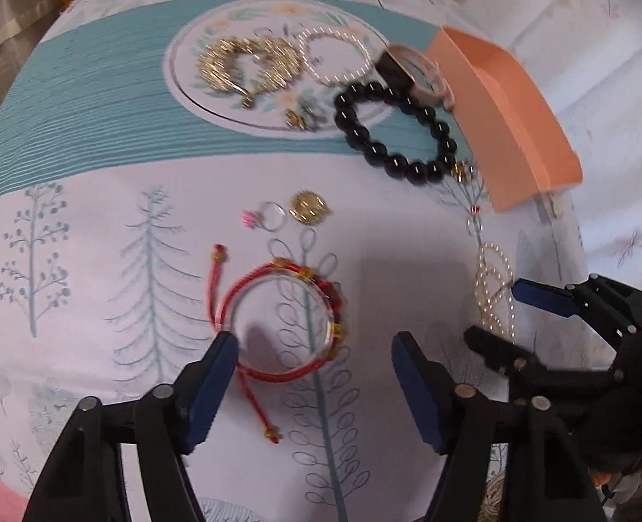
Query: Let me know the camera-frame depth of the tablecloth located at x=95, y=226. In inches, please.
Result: roughly 5.0 inches
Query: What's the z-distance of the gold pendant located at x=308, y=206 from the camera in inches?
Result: roughly 6.1 inches
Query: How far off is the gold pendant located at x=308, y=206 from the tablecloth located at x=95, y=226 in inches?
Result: roughly 5.1 inches
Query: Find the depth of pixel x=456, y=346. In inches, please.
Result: roughly 6.4 inches
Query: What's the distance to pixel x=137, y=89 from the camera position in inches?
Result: roughly 5.7 inches
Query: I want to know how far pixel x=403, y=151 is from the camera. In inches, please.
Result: roughly 7.1 inches
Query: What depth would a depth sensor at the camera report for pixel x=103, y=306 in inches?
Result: roughly 4.8 inches
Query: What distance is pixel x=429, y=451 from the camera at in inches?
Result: roughly 5.8 inches
